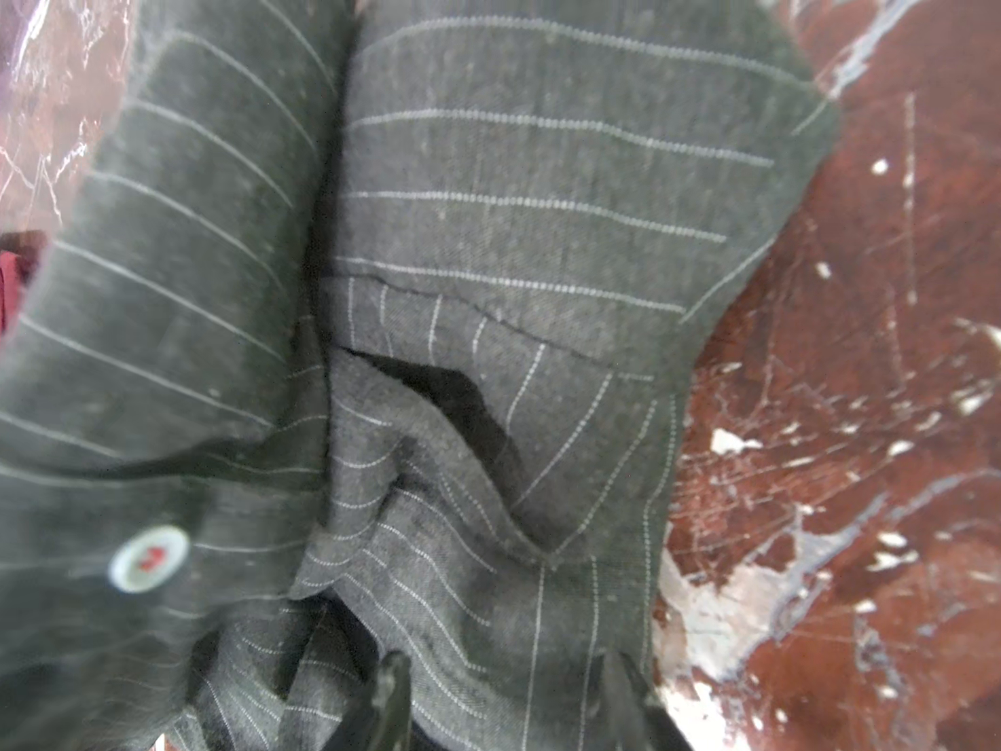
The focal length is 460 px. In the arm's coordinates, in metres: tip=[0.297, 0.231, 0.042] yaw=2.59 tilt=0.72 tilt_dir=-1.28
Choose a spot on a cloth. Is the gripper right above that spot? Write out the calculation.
Cloth: at (369, 315)
Going straight down, the gripper lands at: (561, 612)
Offset right in the image ≈ -0.019 m
Offset up in the image ≈ 0.067 m
Image right, in the arm's axes = (cos(yaw), sin(yaw)) = (cos(2.59), sin(2.59)) = (-0.852, 0.524)
Image up, in the arm's axes = (-sin(yaw), cos(yaw)) = (-0.524, -0.852)
Move = offset right × image right + offset up × image up = -0.019 × (-0.852, 0.524) + 0.067 × (-0.524, -0.852) = (-0.019, -0.067) m
New position = tip + move = (0.297, 0.231) + (-0.019, -0.067) = (0.278, 0.164) m
Distance to move = √((-0.019)² + (-0.067)²) = 0.070 m
Lined up (within 0.02 m)? 0.070 ≥ 0.02, so no
